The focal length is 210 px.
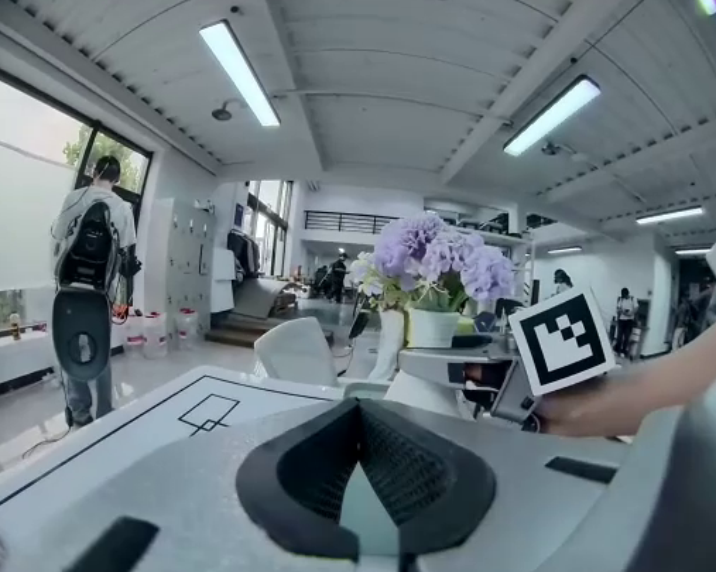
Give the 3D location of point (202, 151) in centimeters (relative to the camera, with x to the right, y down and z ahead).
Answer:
(-234.9, -207.3, 253.4)

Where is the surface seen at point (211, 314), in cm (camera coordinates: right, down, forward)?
(-224.2, 41.5, 286.0)

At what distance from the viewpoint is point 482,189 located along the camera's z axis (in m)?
3.11

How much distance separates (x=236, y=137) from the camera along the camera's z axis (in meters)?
2.38

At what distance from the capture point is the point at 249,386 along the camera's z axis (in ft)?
1.32

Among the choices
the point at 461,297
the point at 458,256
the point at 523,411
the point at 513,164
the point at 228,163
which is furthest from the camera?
the point at 228,163

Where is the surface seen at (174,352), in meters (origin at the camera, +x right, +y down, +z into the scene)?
(-2.184, 0.769, 1.999)

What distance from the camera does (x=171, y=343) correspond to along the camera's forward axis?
2019 mm

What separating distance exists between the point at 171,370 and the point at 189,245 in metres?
1.55

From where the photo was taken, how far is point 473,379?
165 mm

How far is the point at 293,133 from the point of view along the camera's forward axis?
2.36m

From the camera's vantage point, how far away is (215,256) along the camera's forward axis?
2.83 meters

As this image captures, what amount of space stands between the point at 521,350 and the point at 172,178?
12.171 ft

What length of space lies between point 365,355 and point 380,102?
117.92 inches

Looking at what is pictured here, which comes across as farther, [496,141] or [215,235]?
[215,235]

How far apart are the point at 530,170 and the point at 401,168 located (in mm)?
1963

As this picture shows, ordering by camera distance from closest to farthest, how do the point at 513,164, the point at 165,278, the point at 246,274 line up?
the point at 165,278 < the point at 513,164 < the point at 246,274

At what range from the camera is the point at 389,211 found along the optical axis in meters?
4.44

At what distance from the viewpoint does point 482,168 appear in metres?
2.74

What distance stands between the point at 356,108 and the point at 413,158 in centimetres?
122.2

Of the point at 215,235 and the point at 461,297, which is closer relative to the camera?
the point at 461,297

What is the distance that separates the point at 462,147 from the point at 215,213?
3.52 meters

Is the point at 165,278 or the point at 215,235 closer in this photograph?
the point at 165,278
